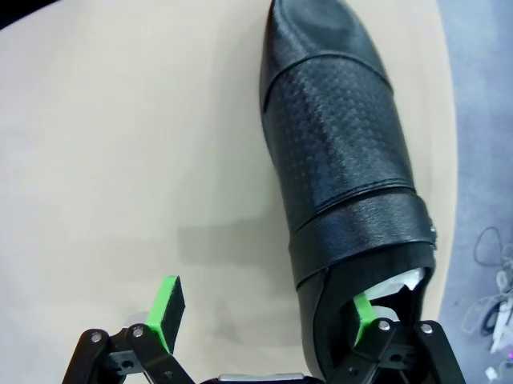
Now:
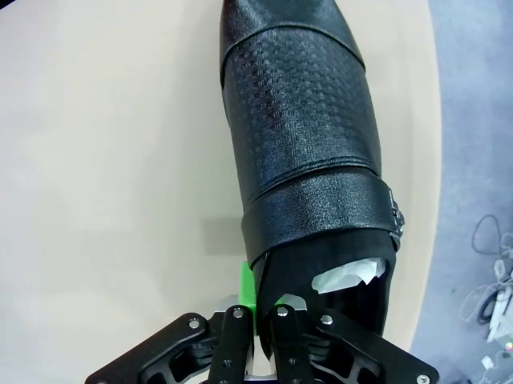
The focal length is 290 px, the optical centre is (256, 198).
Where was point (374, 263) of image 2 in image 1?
[417, 272]
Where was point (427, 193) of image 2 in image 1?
[445, 208]
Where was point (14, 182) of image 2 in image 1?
[38, 199]
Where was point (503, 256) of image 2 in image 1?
[505, 267]
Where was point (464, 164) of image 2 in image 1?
[465, 178]
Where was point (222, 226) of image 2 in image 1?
[258, 245]
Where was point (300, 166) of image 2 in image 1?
[355, 188]
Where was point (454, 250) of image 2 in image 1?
[457, 264]
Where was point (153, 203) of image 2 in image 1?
[189, 223]
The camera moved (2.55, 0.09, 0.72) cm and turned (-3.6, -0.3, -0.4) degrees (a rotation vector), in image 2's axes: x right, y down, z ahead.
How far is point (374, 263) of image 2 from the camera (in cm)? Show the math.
In image 1: (417, 272)
Lens distortion: too large to triangulate
Estimated depth ≈ 10.4 cm
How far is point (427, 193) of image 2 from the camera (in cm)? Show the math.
In image 1: (445, 208)
Lens distortion: too large to triangulate
Estimated depth ≈ 19.6 cm
